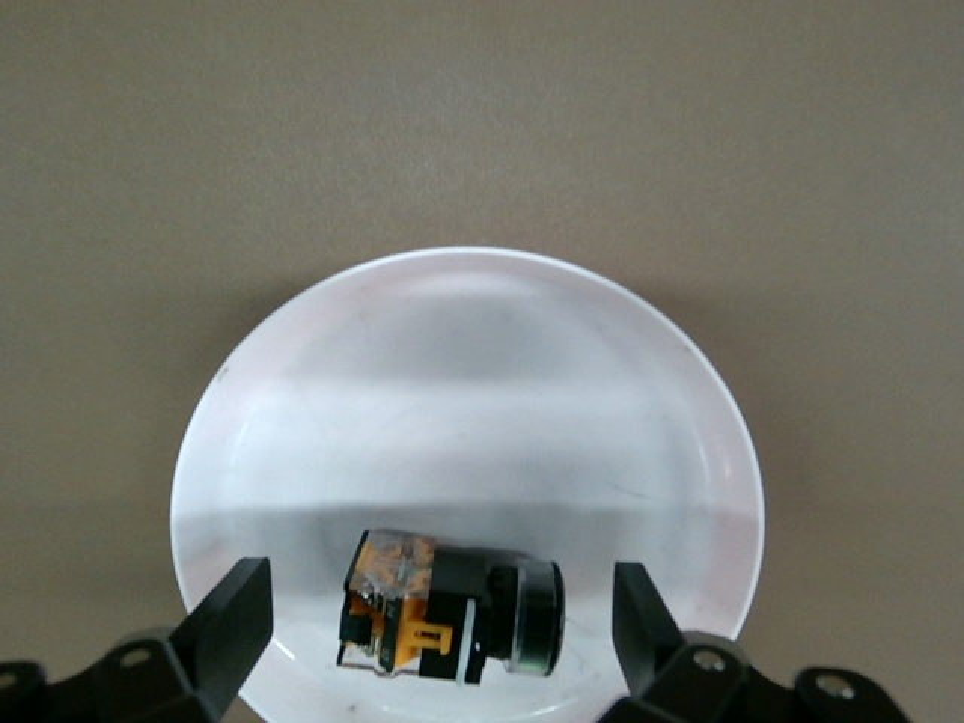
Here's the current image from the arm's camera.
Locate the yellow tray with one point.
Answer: not found
